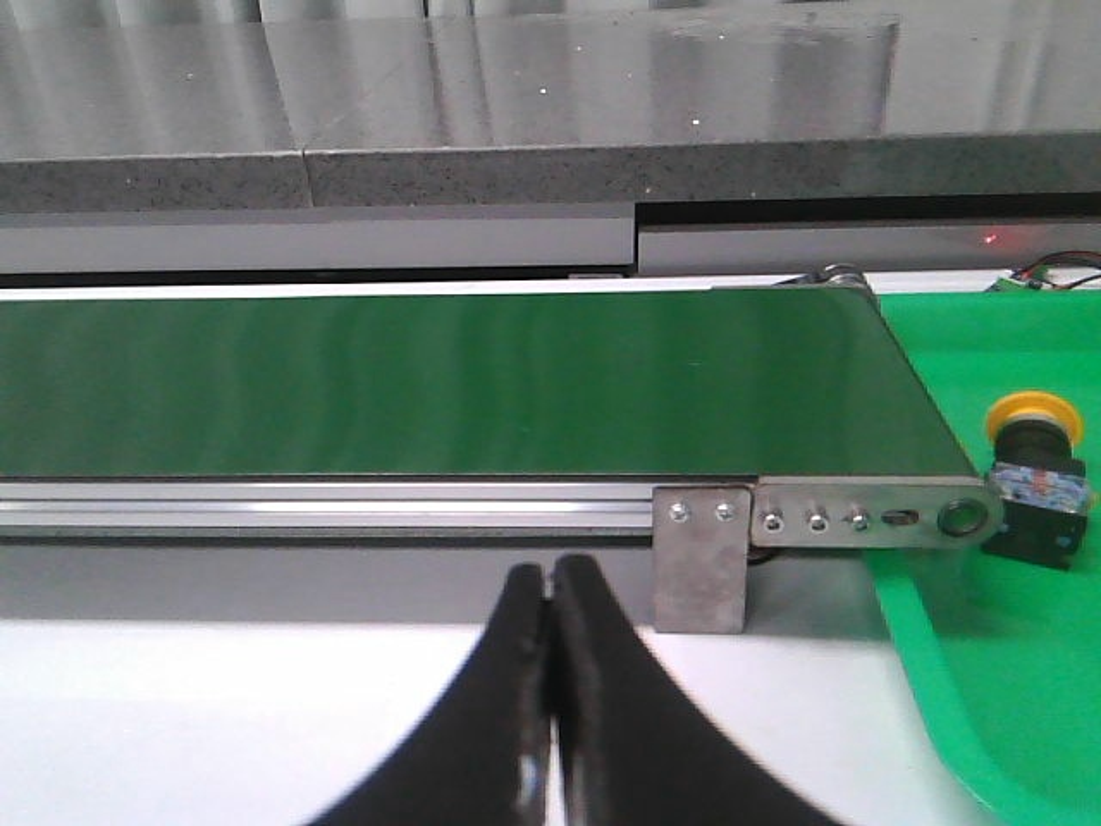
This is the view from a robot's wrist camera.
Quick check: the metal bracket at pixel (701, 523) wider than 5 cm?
No
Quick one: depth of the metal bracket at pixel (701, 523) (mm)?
295
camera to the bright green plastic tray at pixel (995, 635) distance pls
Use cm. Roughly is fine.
31
